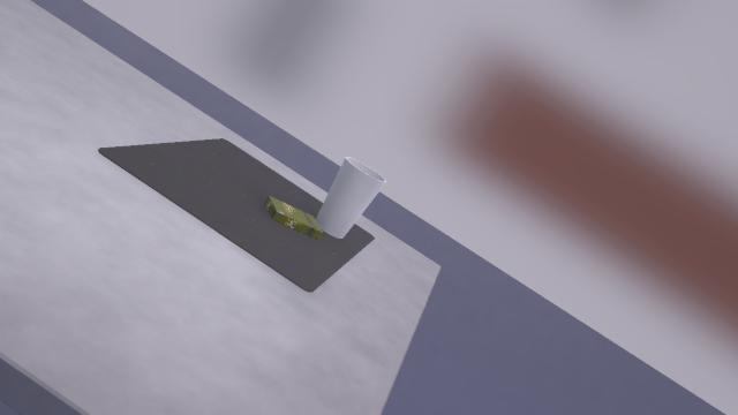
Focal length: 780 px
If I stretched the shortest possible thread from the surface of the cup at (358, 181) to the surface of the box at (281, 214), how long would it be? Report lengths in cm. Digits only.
1.9
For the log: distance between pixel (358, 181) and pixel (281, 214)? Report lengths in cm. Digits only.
13.1
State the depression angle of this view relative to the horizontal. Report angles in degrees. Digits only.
11
